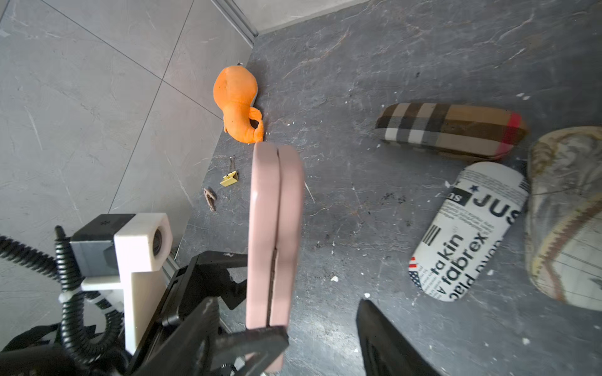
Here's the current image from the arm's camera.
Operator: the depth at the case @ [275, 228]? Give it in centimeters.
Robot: around 11.5 cm
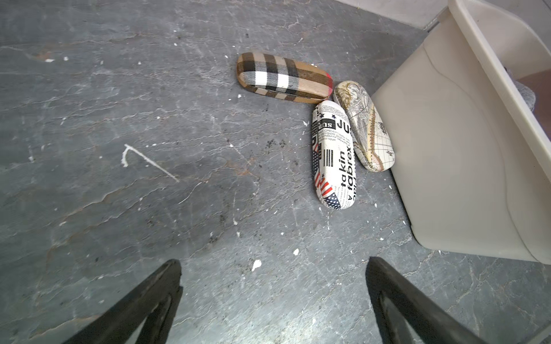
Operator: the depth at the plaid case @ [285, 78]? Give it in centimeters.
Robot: around 27.9 cm
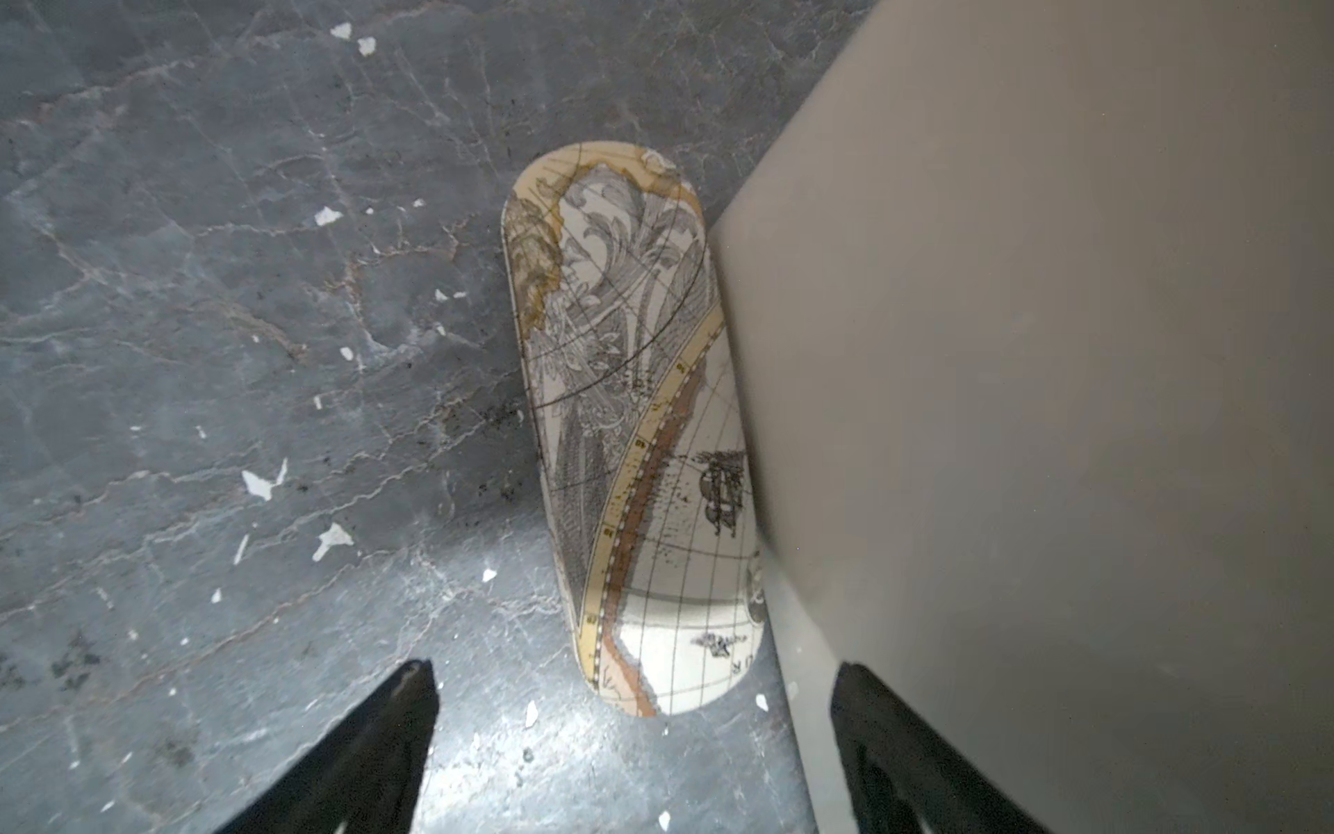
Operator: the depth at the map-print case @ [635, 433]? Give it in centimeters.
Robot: around 12.9 cm
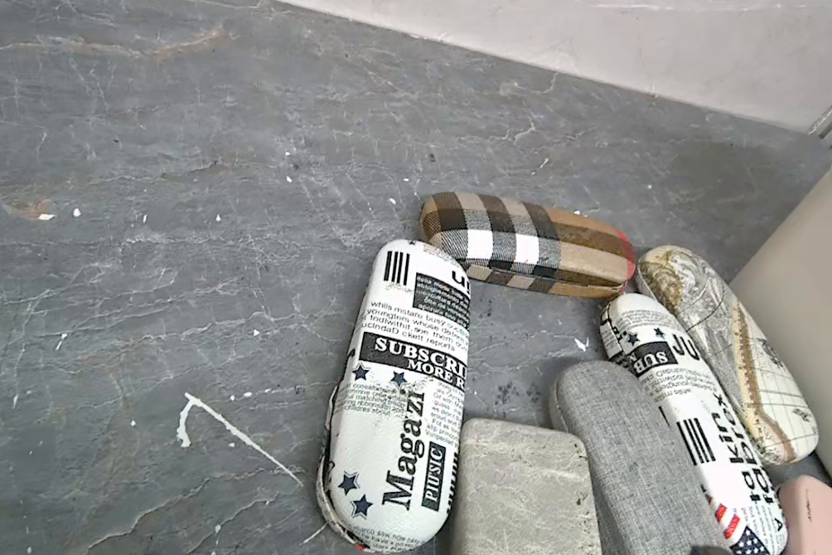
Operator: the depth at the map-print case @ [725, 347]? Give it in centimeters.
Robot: around 36.8 cm
